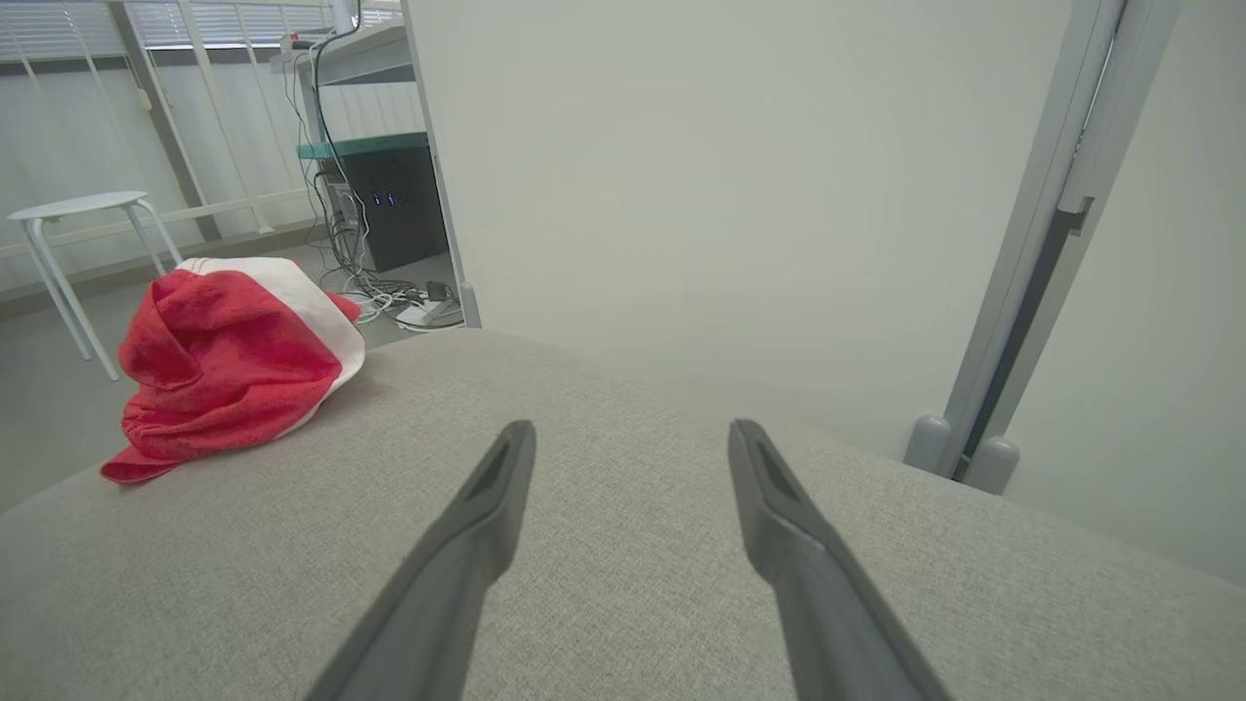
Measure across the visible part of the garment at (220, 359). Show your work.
Physical span ≈ 14.9 cm
Opposite edges: (189, 259), (248, 447)
Span in the image = √((248 - 189)² + (447 - 259)²) = 197 px
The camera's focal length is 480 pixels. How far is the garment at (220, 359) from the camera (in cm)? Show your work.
Distance = focal length × physical span / span in the image = 480 × 14.9 / 197 = 36.3 cm
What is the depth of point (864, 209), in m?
0.545
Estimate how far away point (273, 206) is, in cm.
251.7
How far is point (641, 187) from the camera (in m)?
0.719
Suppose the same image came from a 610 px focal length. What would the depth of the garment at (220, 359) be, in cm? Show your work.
Distance = focal length × physical span / span in the image = 610 × 14.9 / 197 = 46.1 cm
